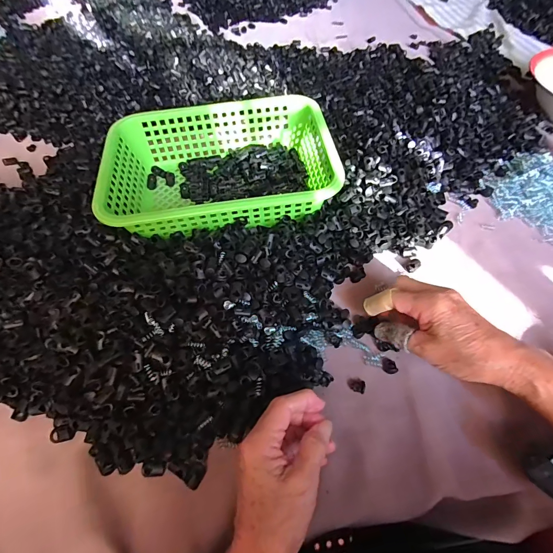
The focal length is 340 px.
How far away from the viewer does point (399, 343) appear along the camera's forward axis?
13.19 inches

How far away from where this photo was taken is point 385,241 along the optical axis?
0.44 metres

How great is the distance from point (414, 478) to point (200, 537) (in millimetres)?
192

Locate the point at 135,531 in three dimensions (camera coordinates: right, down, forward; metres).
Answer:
(-0.118, 0.214, 0.289)

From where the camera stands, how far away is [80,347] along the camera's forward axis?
340 mm

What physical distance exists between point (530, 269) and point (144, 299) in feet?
1.54

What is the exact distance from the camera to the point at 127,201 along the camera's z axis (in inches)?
18.25

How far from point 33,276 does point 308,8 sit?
3.531ft

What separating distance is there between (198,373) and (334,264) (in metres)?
0.20

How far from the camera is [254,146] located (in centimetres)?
54.4

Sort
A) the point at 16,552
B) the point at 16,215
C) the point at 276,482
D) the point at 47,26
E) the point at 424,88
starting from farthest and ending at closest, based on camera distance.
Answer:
the point at 47,26
the point at 424,88
the point at 16,215
the point at 16,552
the point at 276,482

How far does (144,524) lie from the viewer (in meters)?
0.29

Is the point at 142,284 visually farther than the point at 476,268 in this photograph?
No

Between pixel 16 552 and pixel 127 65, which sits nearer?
pixel 16 552

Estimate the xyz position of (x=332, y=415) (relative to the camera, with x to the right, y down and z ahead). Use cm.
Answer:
(5.5, 13.8, 34.1)

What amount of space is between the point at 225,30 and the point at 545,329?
987mm

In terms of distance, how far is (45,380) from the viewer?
345mm

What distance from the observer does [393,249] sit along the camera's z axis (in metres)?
0.45

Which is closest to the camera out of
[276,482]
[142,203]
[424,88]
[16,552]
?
[276,482]

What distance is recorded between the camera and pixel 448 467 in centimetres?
31.2

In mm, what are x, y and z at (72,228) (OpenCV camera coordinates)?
(-248, -59, 418)

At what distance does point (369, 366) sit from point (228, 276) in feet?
0.58

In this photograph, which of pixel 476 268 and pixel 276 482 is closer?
pixel 276 482
